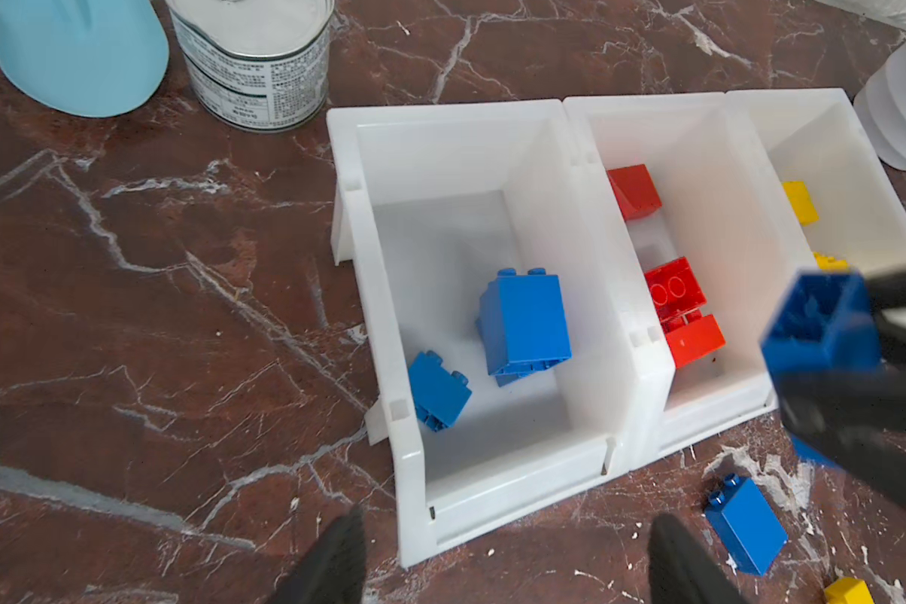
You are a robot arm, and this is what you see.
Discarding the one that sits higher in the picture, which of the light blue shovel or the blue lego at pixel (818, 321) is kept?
the blue lego
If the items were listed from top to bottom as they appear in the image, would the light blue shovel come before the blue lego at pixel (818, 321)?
yes
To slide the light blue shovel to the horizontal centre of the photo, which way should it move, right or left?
right
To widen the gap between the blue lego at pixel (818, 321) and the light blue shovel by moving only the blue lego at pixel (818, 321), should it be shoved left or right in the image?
right
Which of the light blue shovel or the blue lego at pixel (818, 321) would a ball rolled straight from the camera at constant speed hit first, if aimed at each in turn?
the blue lego
